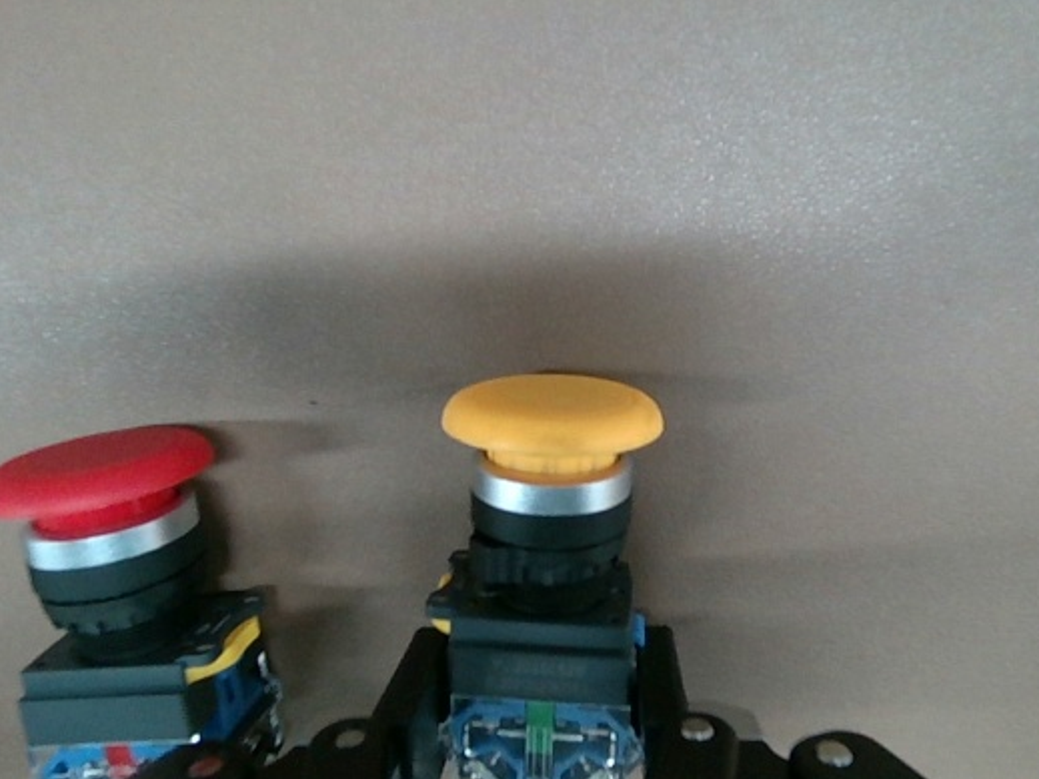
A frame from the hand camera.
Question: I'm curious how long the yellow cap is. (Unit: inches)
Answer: Around 1.5 in long.

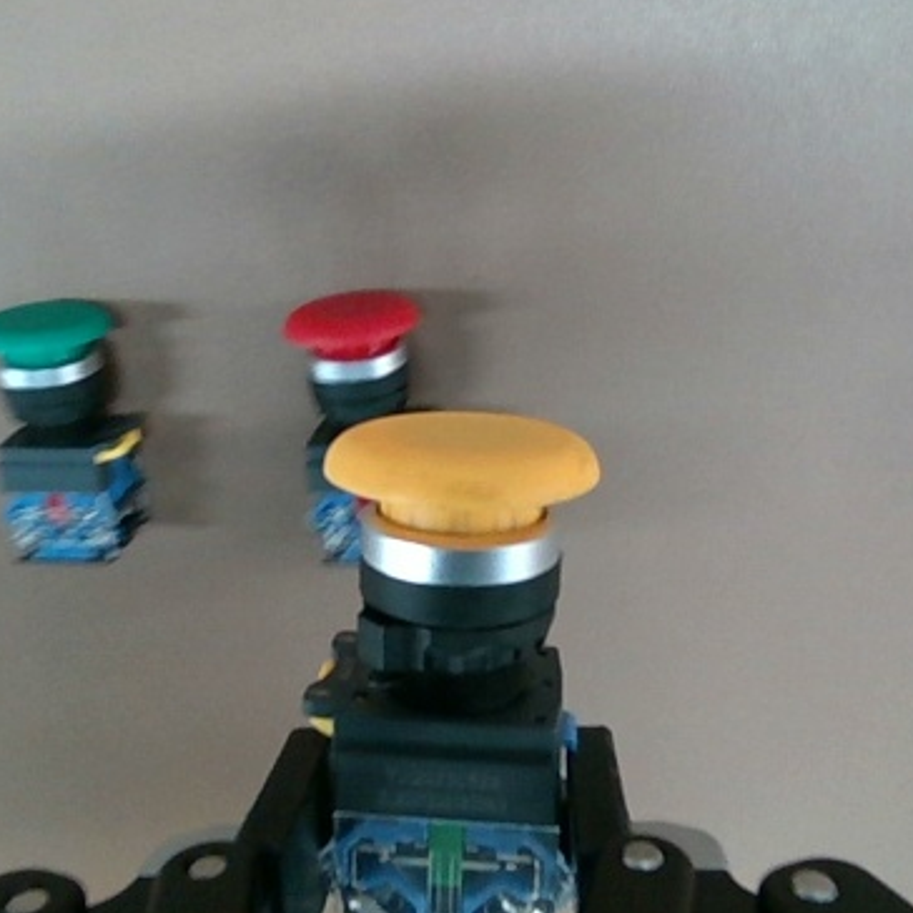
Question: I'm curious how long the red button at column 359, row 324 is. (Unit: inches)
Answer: Around 1.4 in long.

